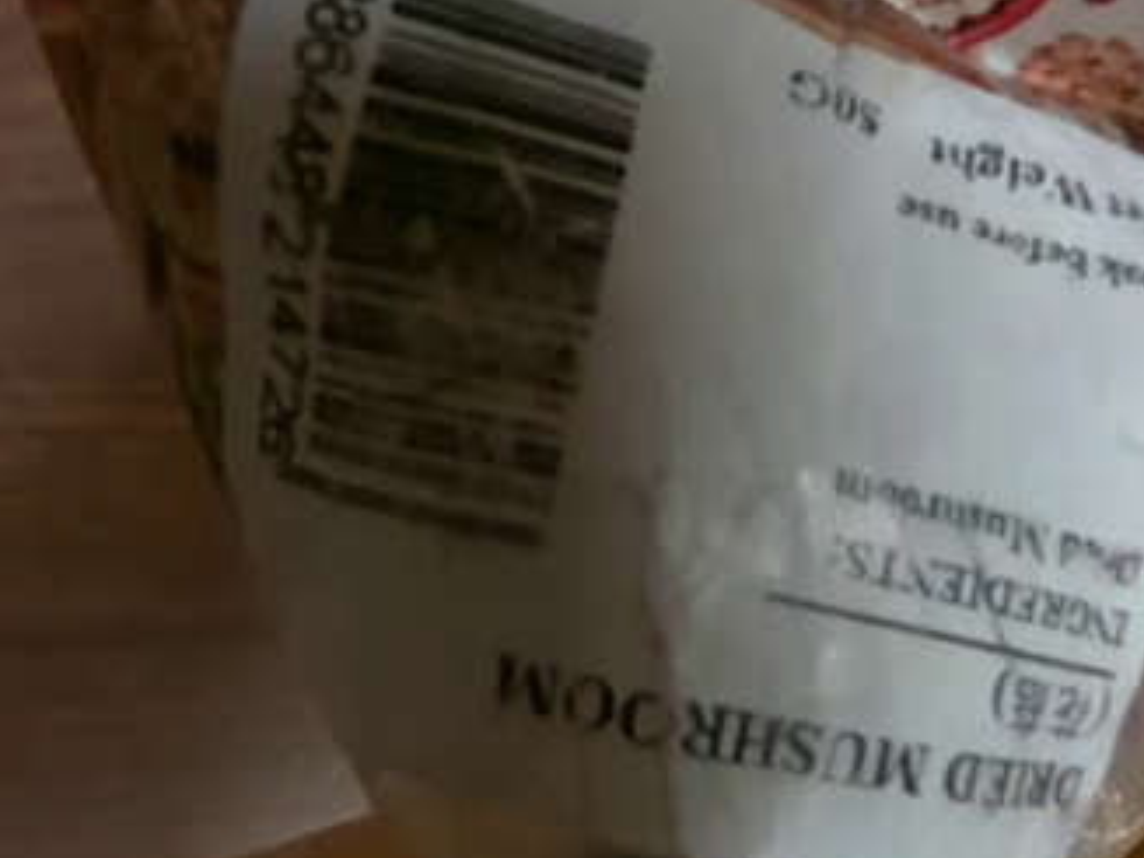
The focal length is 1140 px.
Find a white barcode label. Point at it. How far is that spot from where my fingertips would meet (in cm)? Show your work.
Where the fingertips would meet: at (719, 826), depth ≈ 9.5 cm
White barcode label: at (718, 316), depth ≈ 6.3 cm
Ahead = object depth - fingertip depth = 6.3 - 9.5 = -3.2 cm
Right of the fingertips ≈ 0.0 cm
Down from the fingertips ≈ -4.0 cm
Distance = √(ahead² + right² + down²) = √((-3.2)² + 0.0² + (-4.0)²) = 5.1 cm
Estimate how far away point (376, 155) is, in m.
0.063
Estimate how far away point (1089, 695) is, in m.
0.071
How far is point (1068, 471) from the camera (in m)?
0.069
